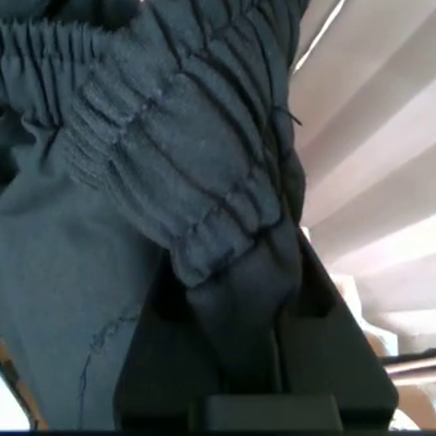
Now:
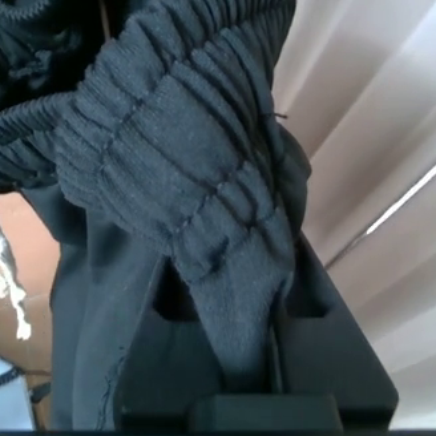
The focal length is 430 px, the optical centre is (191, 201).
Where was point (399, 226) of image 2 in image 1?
[310, 80]
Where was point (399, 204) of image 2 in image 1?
[307, 56]
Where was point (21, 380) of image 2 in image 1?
out of view
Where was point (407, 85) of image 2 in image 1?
out of view
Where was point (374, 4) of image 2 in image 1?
out of view
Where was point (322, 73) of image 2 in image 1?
out of view
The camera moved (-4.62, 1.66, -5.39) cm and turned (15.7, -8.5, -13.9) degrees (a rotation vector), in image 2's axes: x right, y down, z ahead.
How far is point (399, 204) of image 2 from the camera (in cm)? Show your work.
Same point in image 1: (307, 56)
Lens distortion: small
With the camera's turn undone = (307, 56) rotated by (-15.7, 8.5, 13.9) degrees = (390, 213)
Disparity in x = 390 − 399 = -9 px, too small to triangulate
Estimated depth ≈ 88.0 cm
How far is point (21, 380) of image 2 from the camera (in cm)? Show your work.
Same point in image 1: out of view, so can't triangulate
Estimated depth ≈ 84.2 cm
